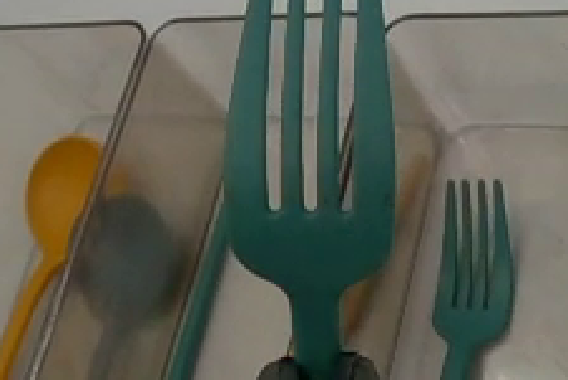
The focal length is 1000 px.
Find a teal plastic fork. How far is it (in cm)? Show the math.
Position in the image: (473, 295)
Edges: (436, 328), (501, 335)
Apparent span = √((501 − 436)² + (335 − 328)²) = 65 px
True span ≈ 1.9 cm
Depth = focal length × true span / apparent span = 1000 × 1.9 / 65 = 29.2 cm
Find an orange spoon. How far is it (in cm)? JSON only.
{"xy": [66, 167], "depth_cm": 35.2}
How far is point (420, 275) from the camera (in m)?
0.307
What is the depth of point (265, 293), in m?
0.326
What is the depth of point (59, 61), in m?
0.346
